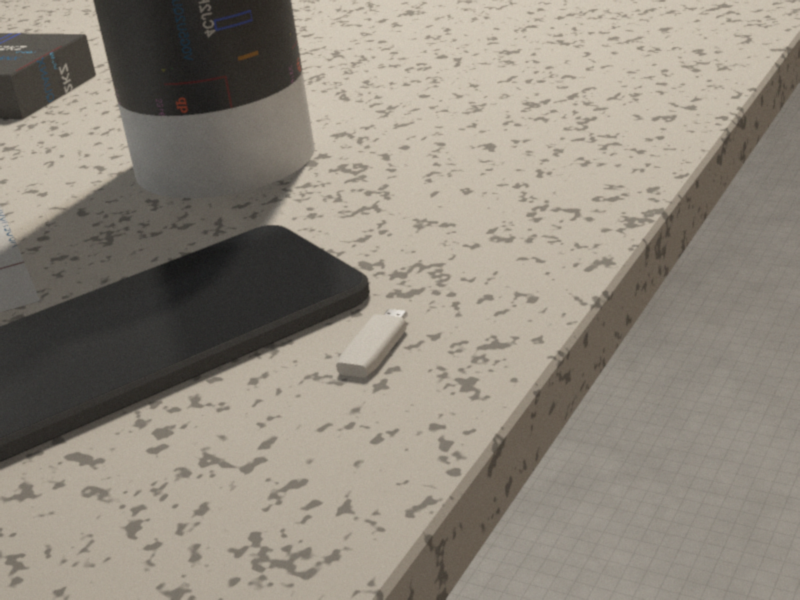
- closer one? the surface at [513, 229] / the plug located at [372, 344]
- The plug located at [372, 344].
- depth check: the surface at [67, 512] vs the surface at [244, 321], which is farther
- Looks like the surface at [244, 321].
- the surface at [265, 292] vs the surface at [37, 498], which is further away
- That would be the surface at [265, 292].
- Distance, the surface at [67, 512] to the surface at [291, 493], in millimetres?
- Around 68 millimetres.
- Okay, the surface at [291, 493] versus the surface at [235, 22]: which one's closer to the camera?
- the surface at [291, 493]
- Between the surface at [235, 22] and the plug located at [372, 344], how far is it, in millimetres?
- It's about 184 millimetres.
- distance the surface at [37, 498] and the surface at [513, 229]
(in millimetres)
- Estimated: 218 millimetres.
